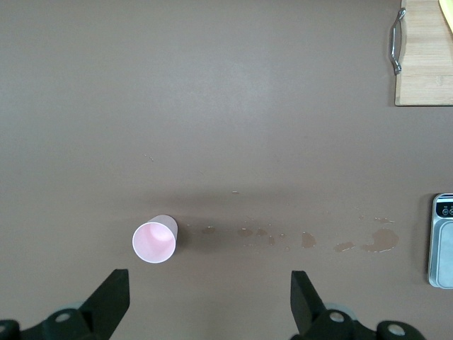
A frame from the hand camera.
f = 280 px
**Question:** Left of the end effector or right of it, where's the cup?
**Answer:** In the photo, the cup is found to the left of the gripper.

**Question:** From the fingertips, how far forward (along the gripper axis) is the cup? A rough figure will do.
**Answer:** The axial distance from the jaws to the cup is 390 millimeters.

